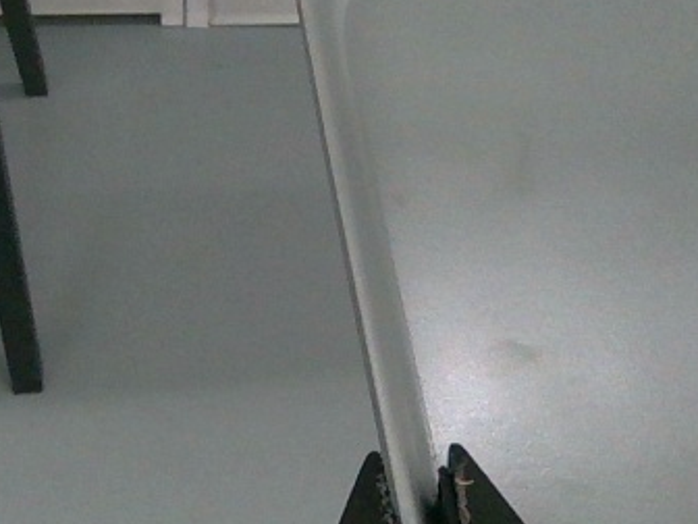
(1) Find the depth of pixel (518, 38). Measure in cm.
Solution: 14.6 cm
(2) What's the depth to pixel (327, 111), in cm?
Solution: 11.7 cm
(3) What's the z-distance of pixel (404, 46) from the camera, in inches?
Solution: 5.5 in
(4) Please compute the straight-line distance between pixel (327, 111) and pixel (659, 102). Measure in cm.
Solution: 6.3 cm
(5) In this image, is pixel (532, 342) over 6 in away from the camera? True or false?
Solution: False
